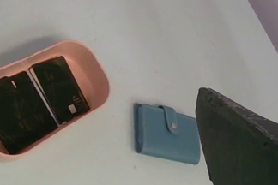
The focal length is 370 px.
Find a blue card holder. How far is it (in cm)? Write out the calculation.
Pixel: (167, 134)
Endpoints: (162, 158), (171, 108)
Apparent size = √((171 − 162)² + (158 − 108)²) = 51 px
True size ≈ 7.8 cm
Depth = focal length × true size ÷ apparent size = 370 × 7.8 ÷ 51 = 56.6 cm
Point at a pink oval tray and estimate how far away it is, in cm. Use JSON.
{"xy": [96, 77], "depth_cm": 51.3}
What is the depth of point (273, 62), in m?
0.80
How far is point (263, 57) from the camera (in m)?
0.79
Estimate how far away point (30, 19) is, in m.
0.53
